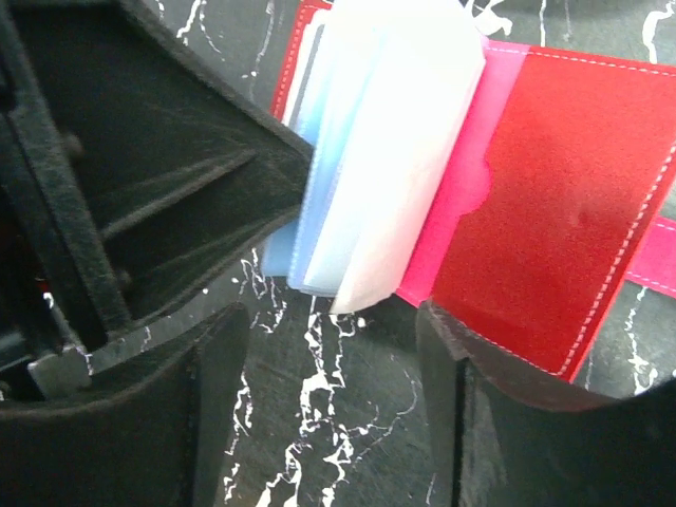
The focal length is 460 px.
how far away is point x=256, y=76 from point x=256, y=444
Give it in cm. Round it. Format: JSON
Answer: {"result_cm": 19}
Checking: how far is point x=183, y=94 from my camera right now in cm? Round it. Format: JSON
Answer: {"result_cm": 10}
Camera-to-point x=192, y=455 range in cm? Round it. Format: JSON
Answer: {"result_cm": 9}
